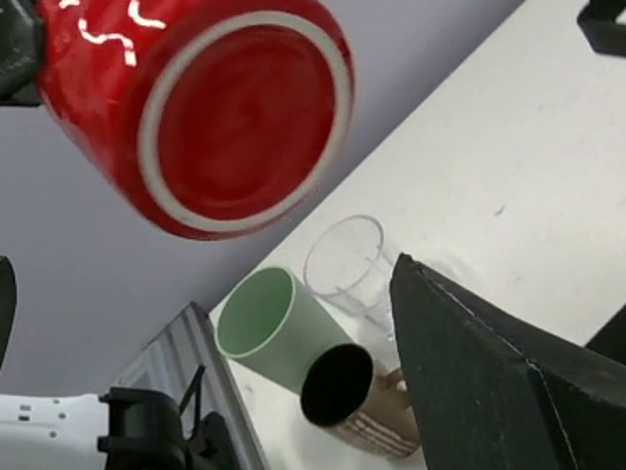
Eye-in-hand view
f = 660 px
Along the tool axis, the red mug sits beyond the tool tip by 0.060 meters.
